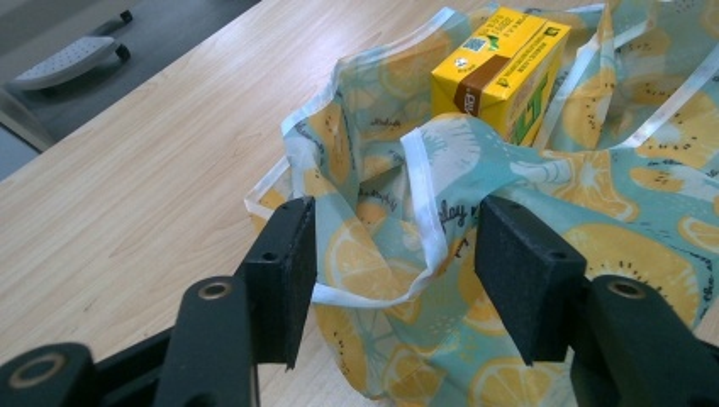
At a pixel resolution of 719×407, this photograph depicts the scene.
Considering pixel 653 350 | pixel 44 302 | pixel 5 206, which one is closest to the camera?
pixel 653 350

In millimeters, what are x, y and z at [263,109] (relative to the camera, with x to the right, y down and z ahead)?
(-93, -91, 355)

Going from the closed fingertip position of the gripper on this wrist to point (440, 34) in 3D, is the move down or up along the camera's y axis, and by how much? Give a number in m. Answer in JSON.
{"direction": "up", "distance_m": 0.105}

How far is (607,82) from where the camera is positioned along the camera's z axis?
0.213m

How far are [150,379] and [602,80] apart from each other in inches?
9.97

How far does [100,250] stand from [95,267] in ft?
0.049

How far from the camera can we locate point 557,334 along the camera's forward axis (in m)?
0.073

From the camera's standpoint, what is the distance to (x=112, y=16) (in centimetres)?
117.2

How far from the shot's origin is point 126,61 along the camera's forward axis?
1.590 metres

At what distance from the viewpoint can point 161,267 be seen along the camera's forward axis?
0.910 feet

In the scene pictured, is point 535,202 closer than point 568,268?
No

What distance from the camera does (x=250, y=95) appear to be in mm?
369

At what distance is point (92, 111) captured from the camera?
1.441 m

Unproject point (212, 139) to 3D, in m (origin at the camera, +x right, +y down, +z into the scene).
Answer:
(-0.138, -0.060, 0.344)

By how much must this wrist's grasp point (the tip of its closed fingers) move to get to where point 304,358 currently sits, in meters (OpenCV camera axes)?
(-0.043, 0.086, 0.109)

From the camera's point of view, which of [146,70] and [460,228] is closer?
[460,228]

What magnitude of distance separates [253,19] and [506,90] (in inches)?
15.21

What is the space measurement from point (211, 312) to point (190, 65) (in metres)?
0.435

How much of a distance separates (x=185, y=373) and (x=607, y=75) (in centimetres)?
25.4

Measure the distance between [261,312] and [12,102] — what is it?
6.081 ft

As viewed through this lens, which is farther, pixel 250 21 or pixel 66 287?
pixel 250 21

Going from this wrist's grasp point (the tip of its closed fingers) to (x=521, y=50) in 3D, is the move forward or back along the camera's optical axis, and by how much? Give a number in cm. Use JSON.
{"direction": "forward", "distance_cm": 6.4}

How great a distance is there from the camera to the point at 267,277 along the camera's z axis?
71mm

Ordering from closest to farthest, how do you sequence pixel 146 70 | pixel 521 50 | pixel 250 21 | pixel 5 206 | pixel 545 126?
pixel 521 50 → pixel 545 126 → pixel 5 206 → pixel 250 21 → pixel 146 70

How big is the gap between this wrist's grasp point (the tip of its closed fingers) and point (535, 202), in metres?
0.046

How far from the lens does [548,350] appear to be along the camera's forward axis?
7.4 cm

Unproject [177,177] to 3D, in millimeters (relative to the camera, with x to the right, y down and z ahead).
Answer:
(-162, -24, 326)
